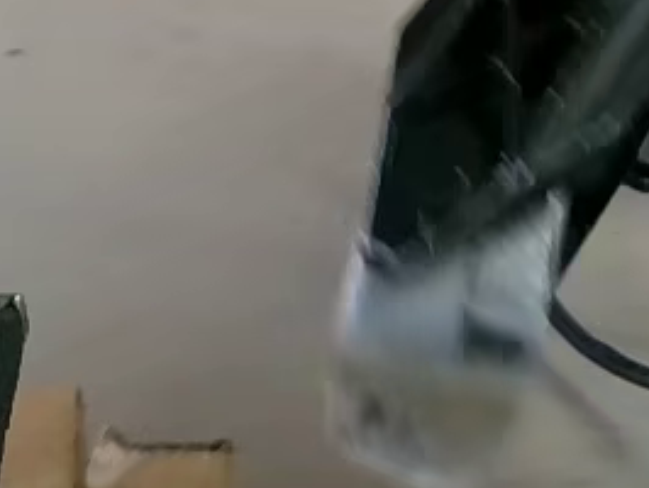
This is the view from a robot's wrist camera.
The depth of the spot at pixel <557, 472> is 23 centimeters.
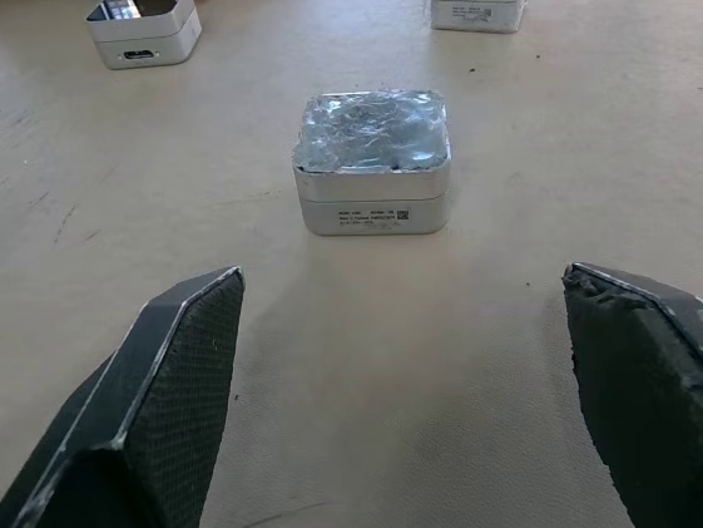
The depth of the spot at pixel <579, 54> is 20 centimeters.
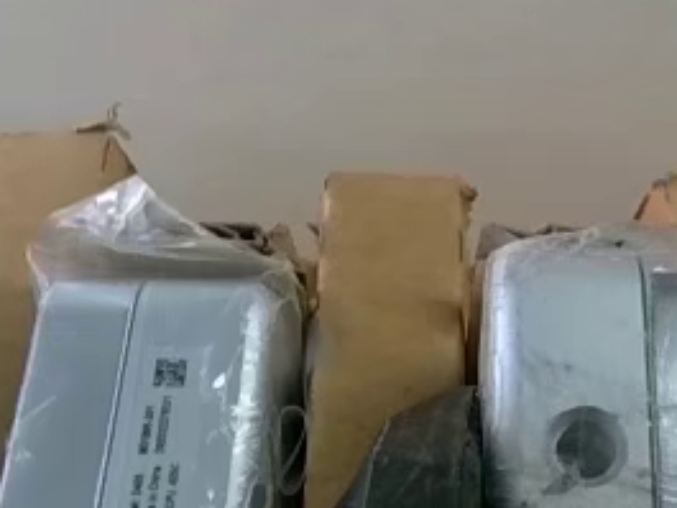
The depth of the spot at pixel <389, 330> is 12 centimeters.
